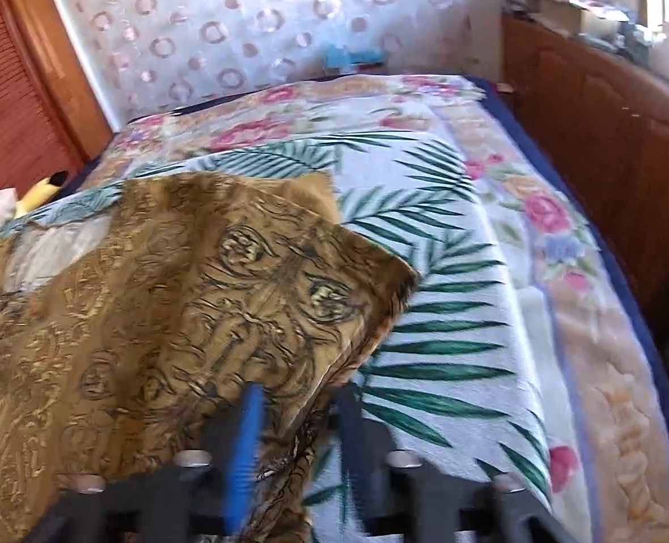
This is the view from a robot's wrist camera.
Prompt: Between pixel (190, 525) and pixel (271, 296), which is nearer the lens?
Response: pixel (190, 525)

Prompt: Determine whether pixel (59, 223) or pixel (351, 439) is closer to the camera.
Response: pixel (351, 439)

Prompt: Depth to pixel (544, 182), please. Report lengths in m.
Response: 0.655

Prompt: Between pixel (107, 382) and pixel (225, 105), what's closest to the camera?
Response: pixel (107, 382)

